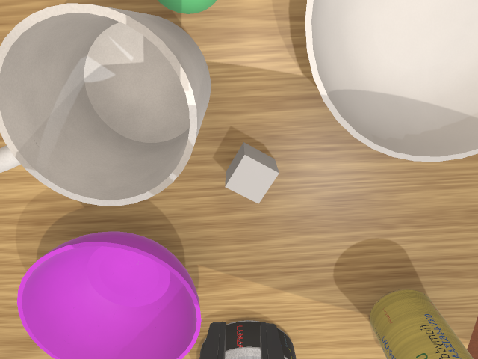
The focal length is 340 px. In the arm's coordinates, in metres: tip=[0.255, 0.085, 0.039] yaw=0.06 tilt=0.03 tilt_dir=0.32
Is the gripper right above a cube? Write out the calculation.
Cube: at (251, 173)
Going straight down, the gripper lands at: (238, 186)
Error right in the image: about 0.009 m
Error up in the image: about 0.010 m
Image right, in the arm's axes = (cos(yaw), sin(yaw)) = (cos(0.06), sin(0.06)) = (0.998, 0.060)
Image up, in the arm's axes = (-sin(yaw), cos(yaw)) = (-0.060, 0.998)
Move = error right * image right + error up * image up = 0.009 * (0.998, 0.060) + 0.010 * (-0.060, 0.998) = (0.008, 0.011) m
Goal = tip + move = (0.255, 0.085) + (0.008, 0.011) = (0.263, 0.096) m
Length of the move = sqrt(0.008^2 + 0.011^2) = 0.014 m
Lined up (within 0.02 m)? 0.014 < 0.02, so yes
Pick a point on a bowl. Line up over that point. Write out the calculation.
Bowl: at (399, 73)
Going straight down, the gripper lands at: (238, 186)
Error right in the image: about 0.098 m
Error up in the image: about 0.066 m
Image right, in the arm's axes = (cos(yaw), sin(yaw)) = (cos(0.06), sin(0.06)) = (0.998, 0.060)
Image up, in the arm's axes = (-sin(yaw), cos(yaw)) = (-0.060, 0.998)
Move = error right * image right + error up * image up = 0.098 * (0.998, 0.060) + 0.066 * (-0.060, 0.998) = (0.094, 0.072) m
Goal = tip + move = (0.255, 0.085) + (0.094, 0.072) = (0.349, 0.157) m
Length of the move = sqrt(0.094^2 + 0.072^2) = 0.118 m
Lined up before the move (within 0.02 m)? 0.118 >= 0.02, so no
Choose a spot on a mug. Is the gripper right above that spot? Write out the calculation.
Mug: at (101, 102)
Going straight down, the gripper lands at: (238, 186)
Error right in the image: about -0.085 m
Error up in the image: about 0.049 m
Image right, in the arm's axes = (cos(yaw), sin(yaw)) = (cos(0.06), sin(0.06)) = (0.998, 0.060)
Image up, in the arm's axes = (-sin(yaw), cos(yaw)) = (-0.060, 0.998)
Move = error right * image right + error up * image up = -0.085 * (0.998, 0.060) + 0.049 * (-0.060, 0.998) = (-0.088, 0.044) m
Goal = tip + move = (0.255, 0.085) + (-0.088, 0.044) = (0.167, 0.129) m
Length of the move = sqrt((-0.088)^2 + 0.044^2) = 0.098 m
Lined up (within 0.02 m)? 0.098 >= 0.02, so no
